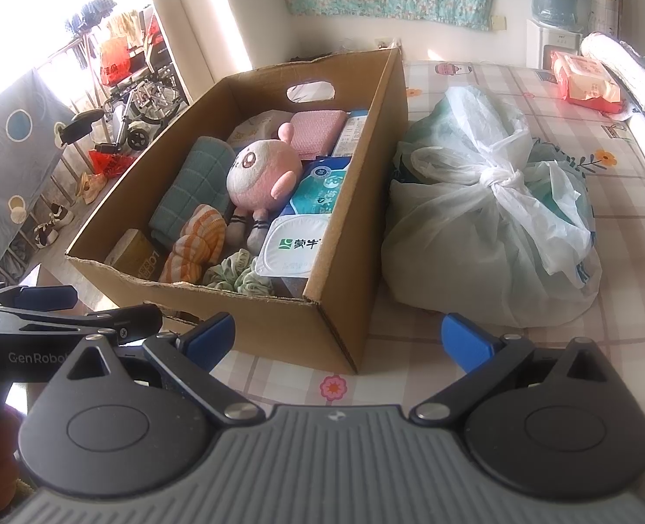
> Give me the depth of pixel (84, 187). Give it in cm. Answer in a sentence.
Seen from the camera, pixel (84, 187) lies at a depth of 184.1 centimeters.
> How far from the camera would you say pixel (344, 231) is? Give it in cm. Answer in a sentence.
From where the picture was taken, pixel (344, 231) is about 19.1 centimeters away.
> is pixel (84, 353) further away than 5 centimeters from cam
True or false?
true
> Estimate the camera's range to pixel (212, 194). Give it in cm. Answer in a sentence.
The depth of pixel (212, 194) is 38.6 centimeters.
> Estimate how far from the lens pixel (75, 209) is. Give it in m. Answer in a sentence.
From where the picture was taken, pixel (75, 209) is about 1.863 meters away.
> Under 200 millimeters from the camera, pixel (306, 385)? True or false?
false
